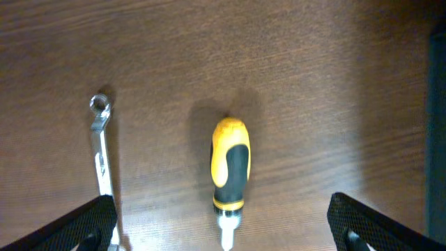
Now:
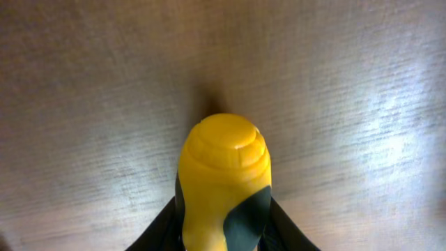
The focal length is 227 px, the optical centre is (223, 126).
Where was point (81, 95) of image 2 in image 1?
[188, 125]
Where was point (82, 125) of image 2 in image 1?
[185, 139]
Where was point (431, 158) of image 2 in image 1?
[346, 161]
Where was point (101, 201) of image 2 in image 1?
[182, 181]
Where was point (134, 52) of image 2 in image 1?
[214, 109]
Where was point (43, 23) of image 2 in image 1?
[183, 98]
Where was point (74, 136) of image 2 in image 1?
[180, 144]
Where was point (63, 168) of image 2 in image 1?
[170, 160]
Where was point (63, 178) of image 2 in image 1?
[168, 166]
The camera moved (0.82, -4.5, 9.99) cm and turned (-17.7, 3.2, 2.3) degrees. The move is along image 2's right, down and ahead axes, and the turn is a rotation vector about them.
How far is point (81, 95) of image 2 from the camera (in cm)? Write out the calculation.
Match in image 1: (188, 125)
Lens distortion: small
With the camera's turn undone = (188, 125) rotated by (17.7, -3.2, -2.3) degrees = (171, 54)
Parallax in x = 171 - 81 = 90 px
Pixels from centre = 171 - 223 = -52 px
Depth = (focal length × move right - pixels from centre × move ahead) / parallax = (227 × 0.82 - (-52) × 9.99) / 90 = (186.14 - (-519.48)) / 90 = 705.62 / 90 = 7.8 cm
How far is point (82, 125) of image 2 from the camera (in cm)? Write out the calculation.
Match in image 1: (185, 139)
Lens distortion: small
With the camera's turn undone = (185, 139) rotated by (17.7, -3.2, -2.3) degrees = (170, 69)
Parallax in x = 170 - 82 = 88 px
Pixels from centre = 170 - 223 = -53 px
Depth = (focal length × move right - pixels from centre × move ahead) / parallax = (227 × 0.82 - (-53) × 9.99) / 88 = (186.14 - (-529.47)) / 88 = 715.61 / 88 = 8.1 cm
